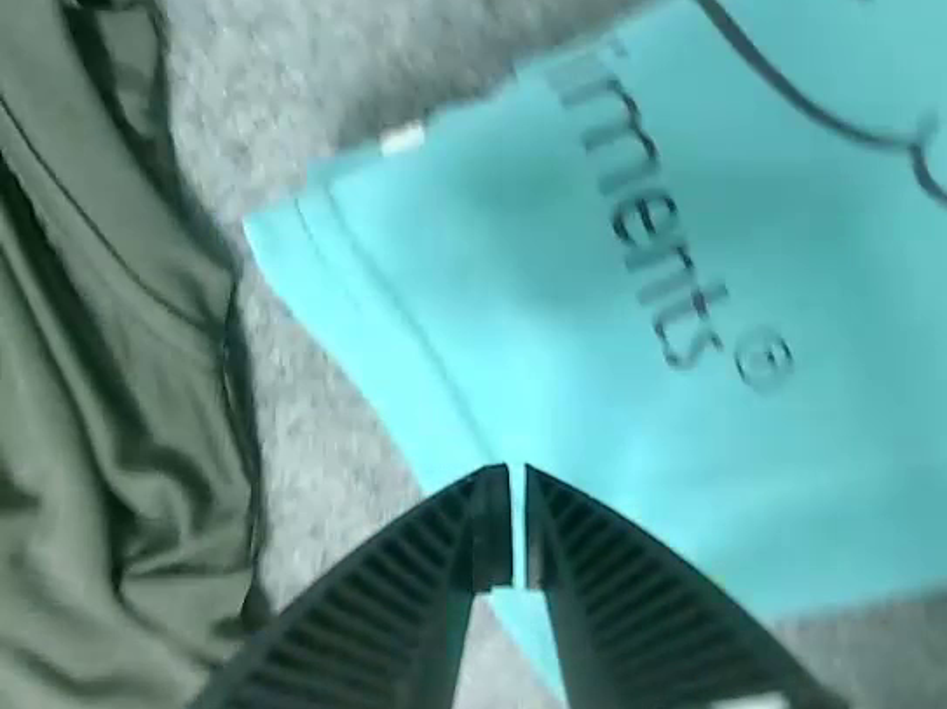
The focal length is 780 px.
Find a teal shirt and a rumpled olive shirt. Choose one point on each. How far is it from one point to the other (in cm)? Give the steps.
Teal shirt: pixel (750, 283), depth ≈ 16.3 cm
Rumpled olive shirt: pixel (105, 387), depth ≈ 19.0 cm
Gap across the image ≈ 15.1 cm
Depth gap = 19.0 - 16.3 = 2.7 cm
Distance = sqrt(gap across the image^2 + depth gap^2) = sqrt(15.1^2 + 2.7^2) = 15.3 cm
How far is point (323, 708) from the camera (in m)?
0.08
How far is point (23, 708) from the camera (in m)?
0.22
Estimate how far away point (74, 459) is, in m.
0.19
